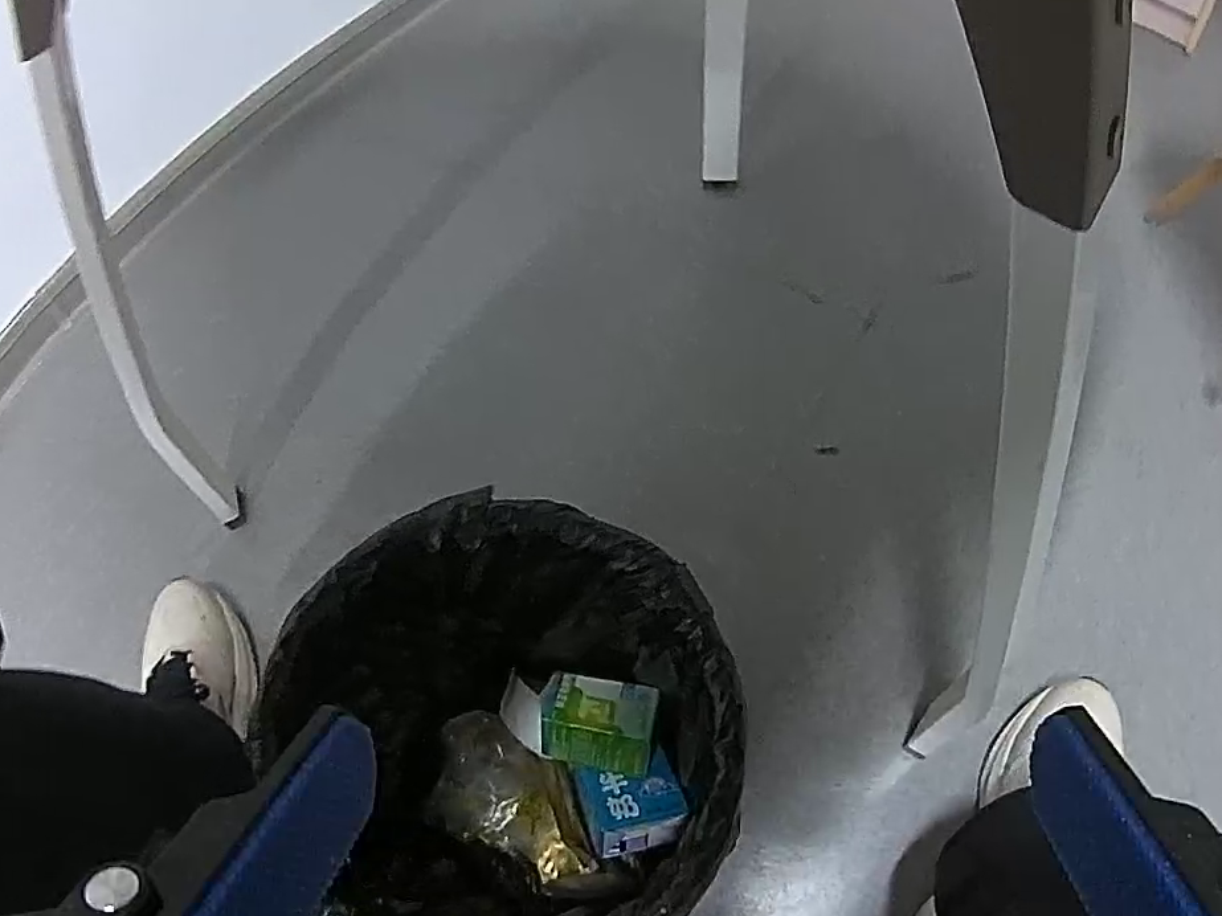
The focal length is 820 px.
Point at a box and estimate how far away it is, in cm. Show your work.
Pixel: (597, 722)
Endpoints: (542, 716), (652, 732)
Size in the image = √((652 − 542)² + (732 − 716)²) = 111 px
Real size ≈ 7.4 cm
Distance = focal length × real size / size in the image = 820 × 7.4 / 111 = 54.7 cm
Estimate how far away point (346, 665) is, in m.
0.435
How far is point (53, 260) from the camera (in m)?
0.793
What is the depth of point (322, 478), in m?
0.736
